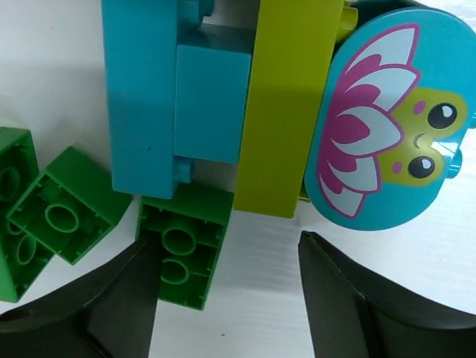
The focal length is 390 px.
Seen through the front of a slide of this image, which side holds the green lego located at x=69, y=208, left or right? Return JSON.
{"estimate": "left"}
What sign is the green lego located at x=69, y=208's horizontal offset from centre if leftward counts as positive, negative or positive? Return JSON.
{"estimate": "positive"}
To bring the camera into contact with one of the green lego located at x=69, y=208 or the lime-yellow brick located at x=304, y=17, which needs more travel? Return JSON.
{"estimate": "the green lego"}
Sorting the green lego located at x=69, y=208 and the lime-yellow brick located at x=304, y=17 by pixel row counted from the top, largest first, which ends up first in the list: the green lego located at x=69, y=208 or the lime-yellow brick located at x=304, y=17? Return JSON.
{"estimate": "the green lego"}
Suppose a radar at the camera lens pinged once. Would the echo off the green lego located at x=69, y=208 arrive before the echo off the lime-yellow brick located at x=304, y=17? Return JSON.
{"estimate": "no"}
